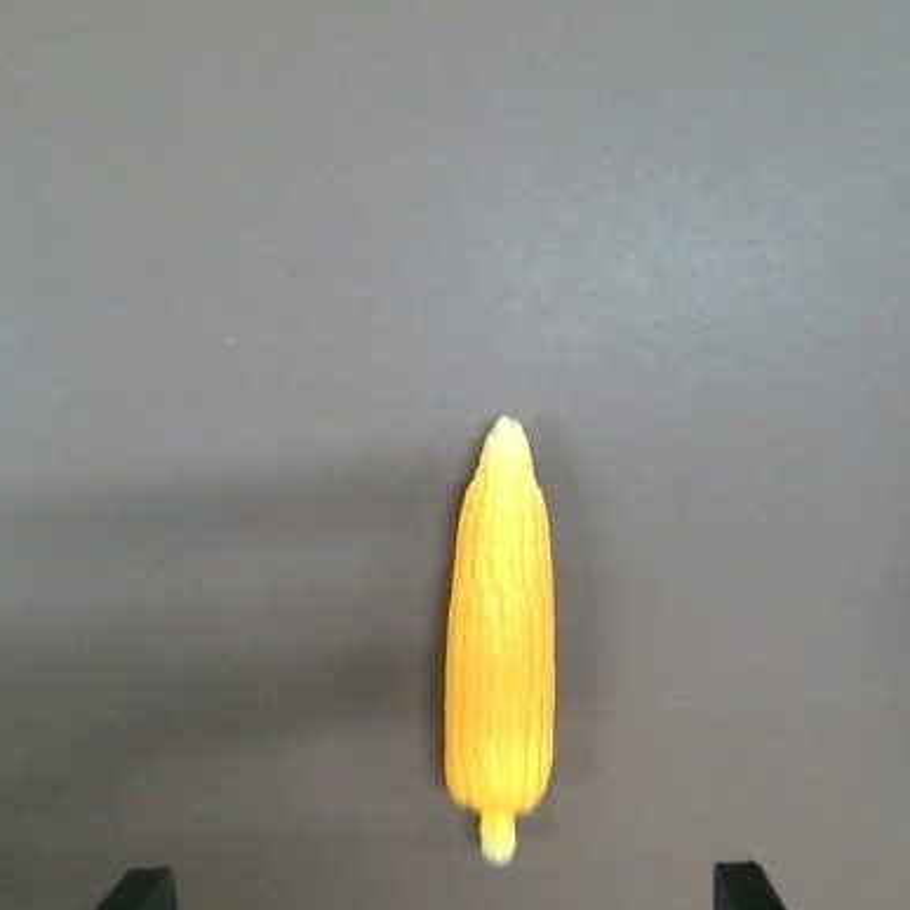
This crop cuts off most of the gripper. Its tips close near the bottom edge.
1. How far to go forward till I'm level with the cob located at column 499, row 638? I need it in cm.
approx. 22.9 cm
